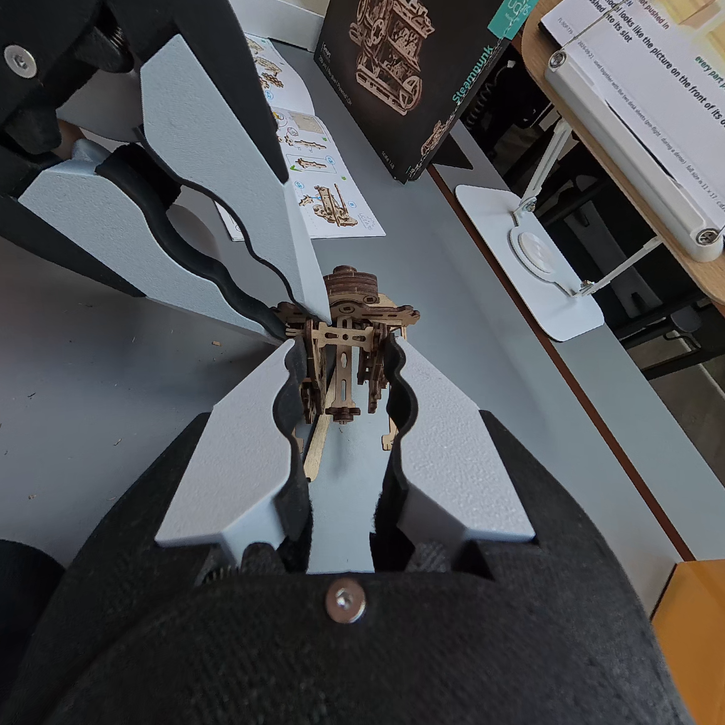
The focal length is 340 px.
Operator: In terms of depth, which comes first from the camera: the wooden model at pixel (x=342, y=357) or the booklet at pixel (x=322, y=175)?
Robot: Closer: the wooden model
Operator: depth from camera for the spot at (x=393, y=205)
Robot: 0.335 metres or so.
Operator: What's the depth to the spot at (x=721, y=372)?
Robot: That's 3.297 metres.
